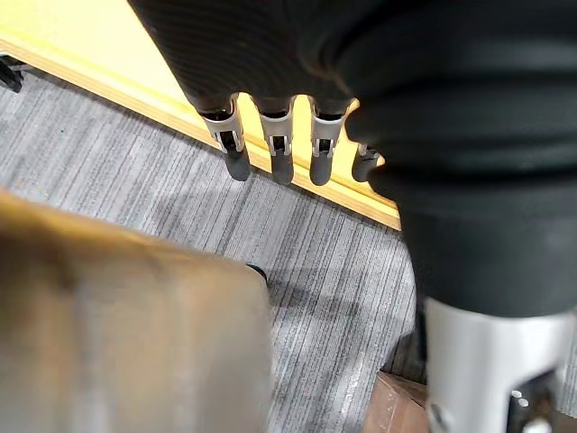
Which lies at a shorter distance from the camera: pixel x=187, y=171 or pixel x=282, y=64? -> pixel x=282, y=64
Let me know the depth of pixel x=53, y=153. Measure in centimeters. No need to be exact. Number only. -> 47
Could you check which is nearer to the camera, pixel x=395, y=185 or pixel x=329, y=281? -> pixel x=395, y=185
i need the depth for pixel x=59, y=123
Measure in centimeters. No need to be exact. Number only. -> 48
what is distance of pixel x=522, y=188 to the camera
Measure in centimeters. No need to be exact. Number only. -> 4
Based on this photo, what's the distance between pixel x=59, y=123 and pixel x=53, y=153, in centimeters? No need to be exact. Number only. -> 6
